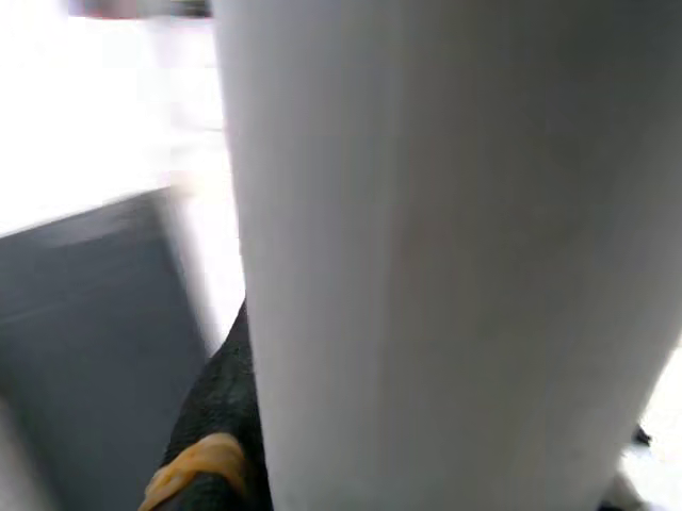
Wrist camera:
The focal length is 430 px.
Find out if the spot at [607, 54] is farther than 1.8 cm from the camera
yes
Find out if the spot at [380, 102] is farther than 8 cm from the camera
no
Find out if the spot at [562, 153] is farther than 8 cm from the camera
no
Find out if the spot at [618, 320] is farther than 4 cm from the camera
yes
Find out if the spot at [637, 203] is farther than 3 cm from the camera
yes
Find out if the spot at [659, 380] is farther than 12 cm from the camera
no
